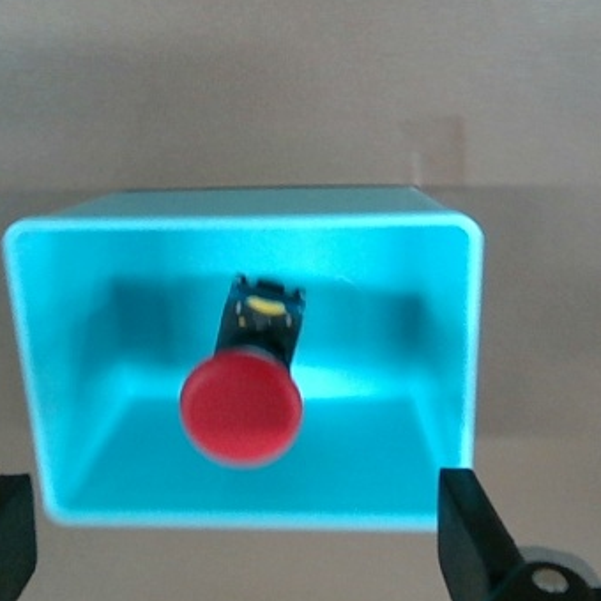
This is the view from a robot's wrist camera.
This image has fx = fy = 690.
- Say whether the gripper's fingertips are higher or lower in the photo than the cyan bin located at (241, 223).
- lower
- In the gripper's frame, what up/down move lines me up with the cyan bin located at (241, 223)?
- up: 0.060m
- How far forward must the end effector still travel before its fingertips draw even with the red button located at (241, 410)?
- 0.046m
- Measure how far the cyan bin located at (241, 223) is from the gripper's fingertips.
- 0.075m
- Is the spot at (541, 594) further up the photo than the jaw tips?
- no
